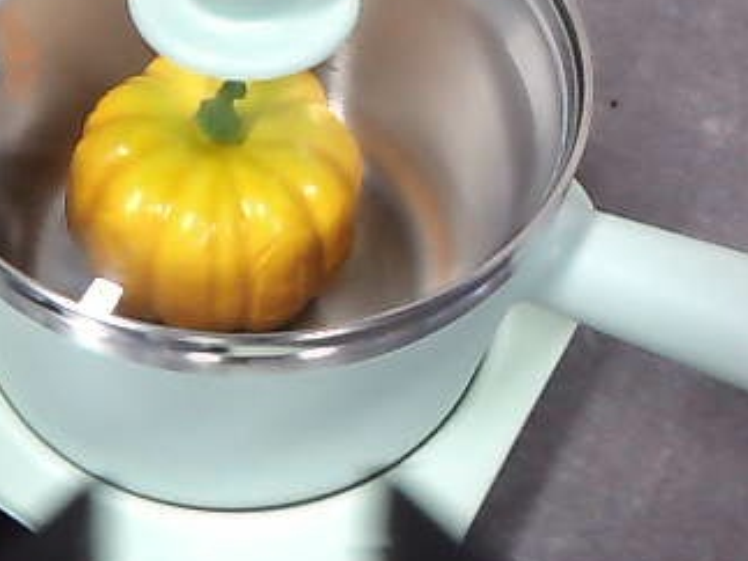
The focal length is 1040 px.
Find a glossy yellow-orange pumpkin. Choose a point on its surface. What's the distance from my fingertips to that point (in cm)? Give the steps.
Where the fingertips would meet: pixel (242, 507), depth ~ 12.3 cm
Glossy yellow-orange pumpkin: pixel (211, 195), depth ~ 26.4 cm
Ahead = object depth - fingertip depth = 26.4 - 12.3 = 14.1 cm
Right of the fingertips ~ -0.7 cm
Down from the fingertips ~ -4.5 cm
Total distance = sqrt(ahead**2 + right**2 + down**2) = sqrt(14.1**2 + (-0.7)**2 + (-4.5)**2) = 14.8 cm
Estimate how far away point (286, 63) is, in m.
0.212
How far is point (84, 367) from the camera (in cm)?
21.8
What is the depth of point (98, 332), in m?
0.205
